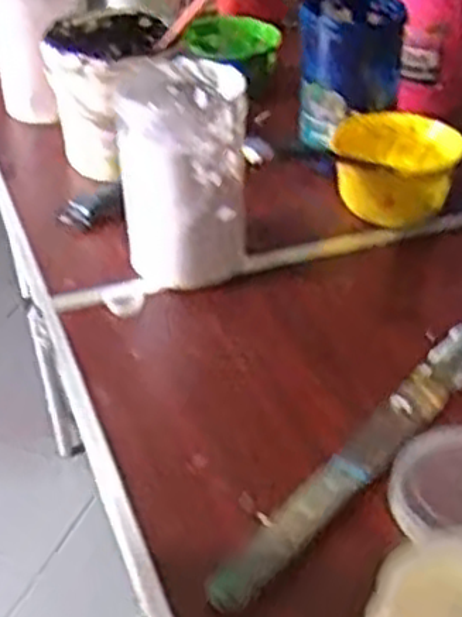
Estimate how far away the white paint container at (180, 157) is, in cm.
72.2
